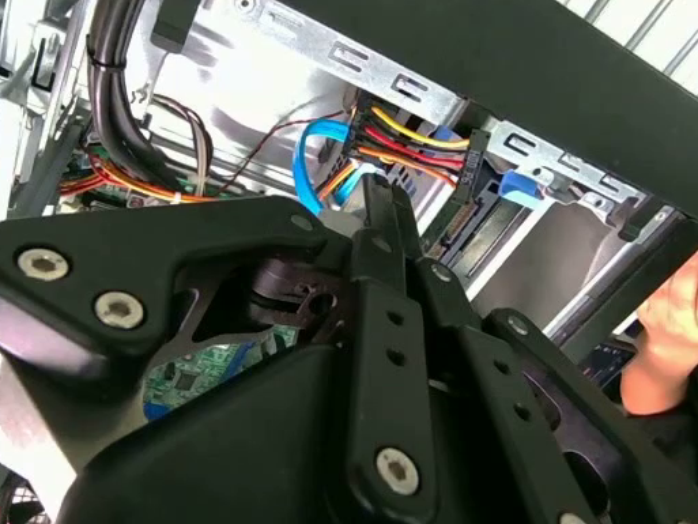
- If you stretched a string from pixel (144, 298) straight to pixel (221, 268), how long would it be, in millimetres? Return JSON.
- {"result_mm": 24}
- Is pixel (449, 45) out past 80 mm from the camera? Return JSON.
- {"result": true}
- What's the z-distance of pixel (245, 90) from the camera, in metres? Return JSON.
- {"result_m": 0.324}
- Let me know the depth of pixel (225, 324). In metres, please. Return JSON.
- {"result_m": 0.112}
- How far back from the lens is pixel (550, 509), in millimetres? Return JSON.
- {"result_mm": 69}
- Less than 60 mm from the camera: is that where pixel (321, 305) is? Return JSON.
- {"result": false}
